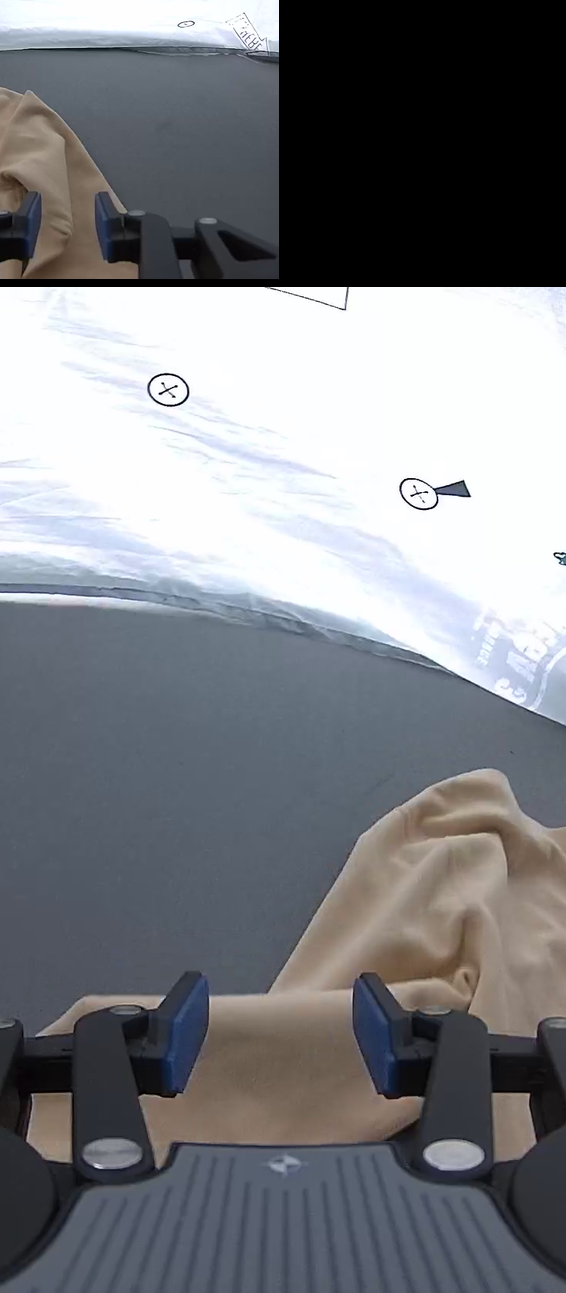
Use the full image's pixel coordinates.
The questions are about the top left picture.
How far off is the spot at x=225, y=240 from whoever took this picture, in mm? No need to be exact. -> 88 mm
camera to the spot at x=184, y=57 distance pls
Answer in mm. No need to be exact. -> 543 mm
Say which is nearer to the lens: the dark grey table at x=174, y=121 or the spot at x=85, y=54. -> The dark grey table at x=174, y=121
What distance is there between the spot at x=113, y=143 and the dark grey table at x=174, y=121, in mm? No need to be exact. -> 90 mm
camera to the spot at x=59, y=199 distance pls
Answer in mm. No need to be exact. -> 286 mm
